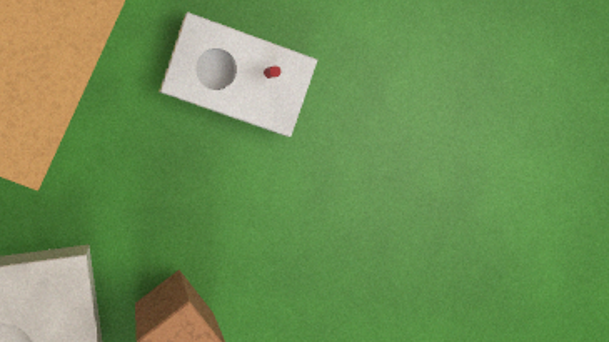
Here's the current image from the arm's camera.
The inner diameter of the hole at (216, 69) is 0.019 meters.
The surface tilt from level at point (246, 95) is 0 deg.
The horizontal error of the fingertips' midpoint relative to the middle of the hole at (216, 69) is 0.075 meters.
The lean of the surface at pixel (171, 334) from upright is 90 deg.
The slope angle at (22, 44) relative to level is 23 deg.
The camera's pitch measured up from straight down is 13 deg.
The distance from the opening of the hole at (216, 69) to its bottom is 0.010 meters.
